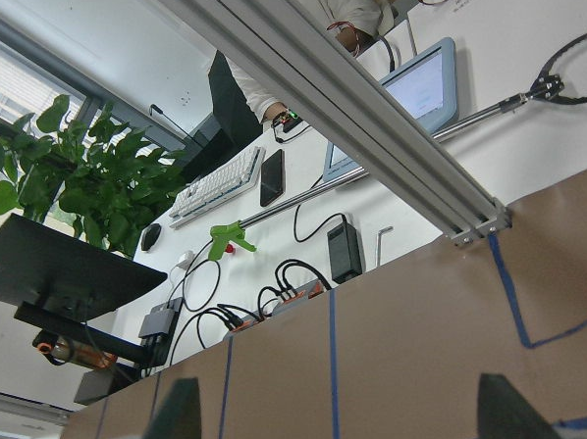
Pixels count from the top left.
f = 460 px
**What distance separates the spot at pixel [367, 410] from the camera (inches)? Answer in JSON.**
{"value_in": 20.6}

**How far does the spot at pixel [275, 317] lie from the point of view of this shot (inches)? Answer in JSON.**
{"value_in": 28.7}

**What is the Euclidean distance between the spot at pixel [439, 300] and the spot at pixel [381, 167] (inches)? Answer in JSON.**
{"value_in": 7.4}

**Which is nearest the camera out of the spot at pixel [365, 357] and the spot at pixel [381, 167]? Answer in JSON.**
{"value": "spot at pixel [381, 167]"}

